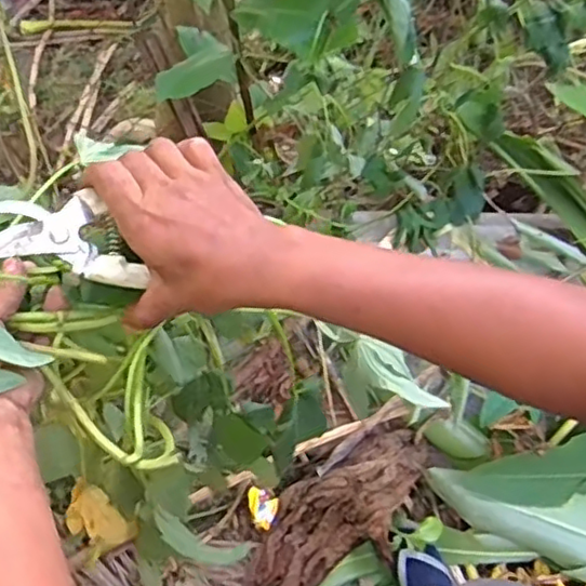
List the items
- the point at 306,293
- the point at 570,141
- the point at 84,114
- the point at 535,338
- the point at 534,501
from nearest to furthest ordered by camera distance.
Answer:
1. the point at 535,338
2. the point at 306,293
3. the point at 534,501
4. the point at 570,141
5. the point at 84,114

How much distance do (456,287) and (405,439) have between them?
0.953 meters

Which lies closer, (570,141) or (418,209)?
(418,209)

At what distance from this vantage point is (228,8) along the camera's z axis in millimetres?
893

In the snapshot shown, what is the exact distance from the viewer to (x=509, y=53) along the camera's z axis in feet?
3.817

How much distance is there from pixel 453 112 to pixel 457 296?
0.938 meters

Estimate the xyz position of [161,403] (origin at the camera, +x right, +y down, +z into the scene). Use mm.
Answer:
(-115, 97, 606)

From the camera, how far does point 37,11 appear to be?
2342 millimetres

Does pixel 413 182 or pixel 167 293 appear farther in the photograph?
pixel 413 182

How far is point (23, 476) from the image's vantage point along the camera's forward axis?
0.377 metres

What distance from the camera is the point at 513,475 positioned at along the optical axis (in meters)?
1.216

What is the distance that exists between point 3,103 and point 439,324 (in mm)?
1942

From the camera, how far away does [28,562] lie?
13.53 inches

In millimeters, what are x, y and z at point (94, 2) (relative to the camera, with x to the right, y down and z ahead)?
(-688, -1007, 2355)

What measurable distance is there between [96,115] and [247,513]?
136.6 centimetres

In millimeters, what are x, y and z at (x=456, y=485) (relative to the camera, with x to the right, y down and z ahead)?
(290, 340, 1225)

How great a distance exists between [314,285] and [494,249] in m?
0.950

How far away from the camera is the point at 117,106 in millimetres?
2054

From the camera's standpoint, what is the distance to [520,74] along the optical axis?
2071mm

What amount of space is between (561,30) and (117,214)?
0.736 metres

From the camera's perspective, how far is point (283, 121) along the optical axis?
129.4 cm

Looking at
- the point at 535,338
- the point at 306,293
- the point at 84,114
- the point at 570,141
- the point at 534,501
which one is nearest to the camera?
the point at 535,338

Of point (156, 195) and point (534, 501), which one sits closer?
point (156, 195)
